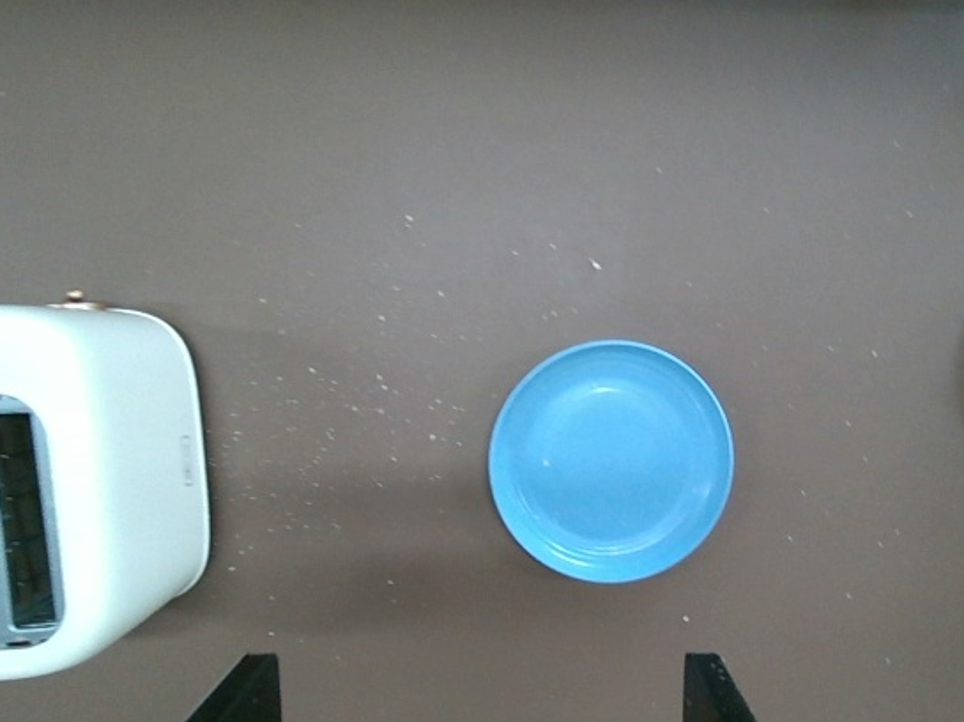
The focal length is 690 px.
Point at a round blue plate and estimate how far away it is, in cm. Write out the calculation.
Location: (611, 441)
Edges: (525, 548), (697, 375)
Apparent span = sqrt((697 - 525)**2 + (548 - 375)**2) = 244 px
Physical span ~ 19.8 cm
Distance = focal length * physical span / apparent span = 690 * 19.8 / 244 = 56.0 cm
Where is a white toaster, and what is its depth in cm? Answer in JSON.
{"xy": [84, 533], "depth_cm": 39.5}
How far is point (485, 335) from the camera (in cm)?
55.8
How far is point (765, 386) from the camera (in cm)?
57.6
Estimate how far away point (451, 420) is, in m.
0.564
